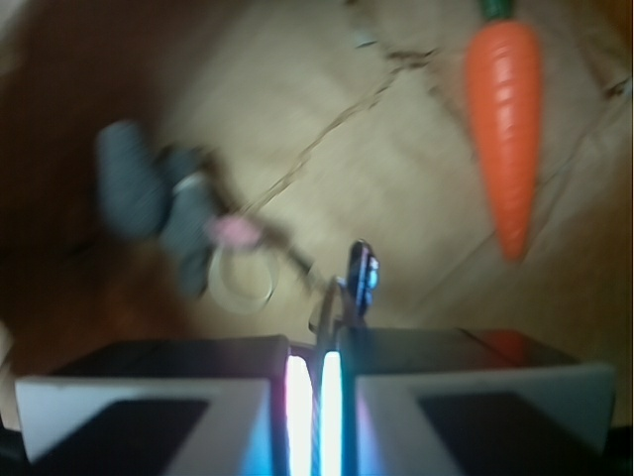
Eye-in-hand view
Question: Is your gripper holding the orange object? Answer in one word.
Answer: No

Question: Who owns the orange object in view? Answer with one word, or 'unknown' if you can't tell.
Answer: Unknown

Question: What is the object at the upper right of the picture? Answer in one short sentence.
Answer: It is an orange carrot with a green top.

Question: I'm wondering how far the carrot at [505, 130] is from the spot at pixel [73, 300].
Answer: roughly 0.217m

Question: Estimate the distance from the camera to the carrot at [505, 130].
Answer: roughly 0.126m

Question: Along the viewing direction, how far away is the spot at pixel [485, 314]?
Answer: roughly 0.146m

